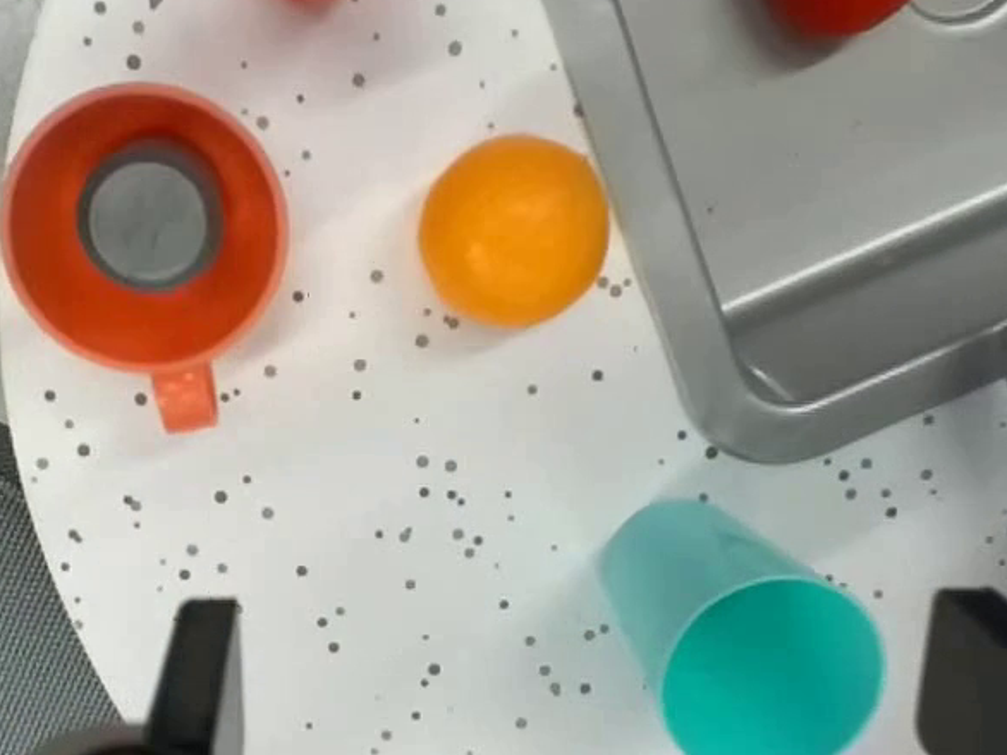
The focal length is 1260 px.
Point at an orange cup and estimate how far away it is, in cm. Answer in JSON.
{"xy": [48, 265], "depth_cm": 26.2}
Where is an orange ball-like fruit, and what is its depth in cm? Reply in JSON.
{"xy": [512, 233], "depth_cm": 26.5}
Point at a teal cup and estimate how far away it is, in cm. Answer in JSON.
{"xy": [772, 678], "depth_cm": 27.7}
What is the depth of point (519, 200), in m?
0.264
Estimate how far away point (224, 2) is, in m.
0.282
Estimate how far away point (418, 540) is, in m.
0.325
